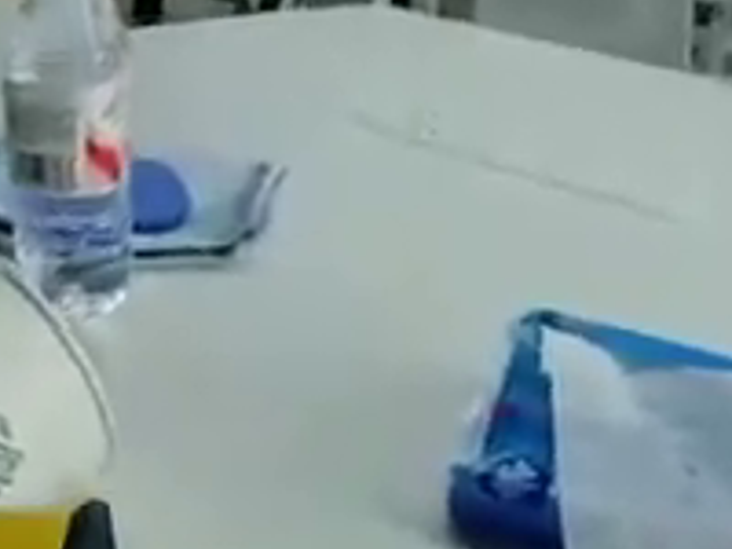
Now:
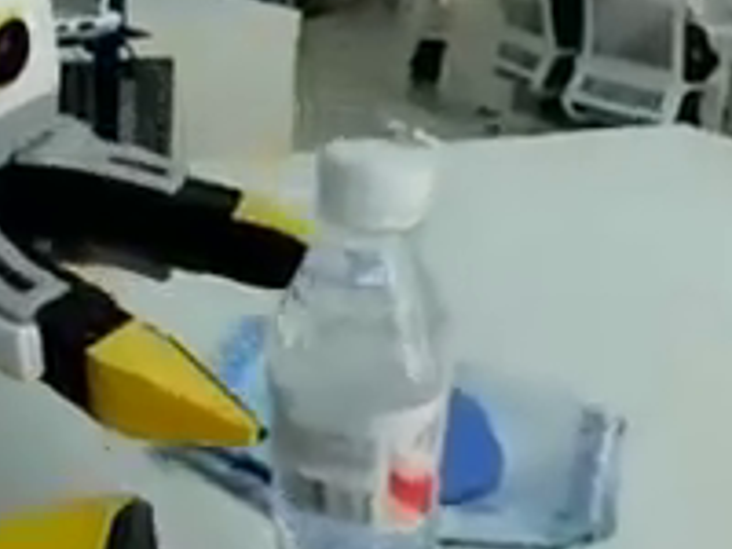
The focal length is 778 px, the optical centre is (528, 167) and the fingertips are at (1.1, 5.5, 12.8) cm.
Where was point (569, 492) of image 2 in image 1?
[237, 210]
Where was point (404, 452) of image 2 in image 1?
[96, 122]
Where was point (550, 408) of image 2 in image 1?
[229, 167]
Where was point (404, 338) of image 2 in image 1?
[90, 33]
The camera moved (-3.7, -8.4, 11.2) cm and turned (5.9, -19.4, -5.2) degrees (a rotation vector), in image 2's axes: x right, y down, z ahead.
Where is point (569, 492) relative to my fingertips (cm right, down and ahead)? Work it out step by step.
Match in image 1: (237, 210)
Lens distortion: too large to triangulate
Depth ≈ 32.4 cm
Right of the camera ≈ 1.8 cm
Down from the camera ≈ 14.5 cm
From the fingertips = (right, down, depth) − fingertips = (1.8, 14.5, 32.4) − (1.1, 5.5, 12.8) = (0.7, 9.0, 19.6) cm
Would the fingertips close on that exact spot? no
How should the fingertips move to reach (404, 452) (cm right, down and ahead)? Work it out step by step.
Match in image 1: (96, 122)
Lens distortion: too large to triangulate
Depth ≈ 21.3 cm
Right of the camera ≈ -3.6 cm
Down from the camera ≈ 8.3 cm
From the fingertips = (right, down, depth) − fingertips = (-3.6, 8.3, 21.3) − (1.1, 5.5, 12.8) = (-4.7, 2.8, 8.5) cm
Would the fingertips close on that exact spot? no
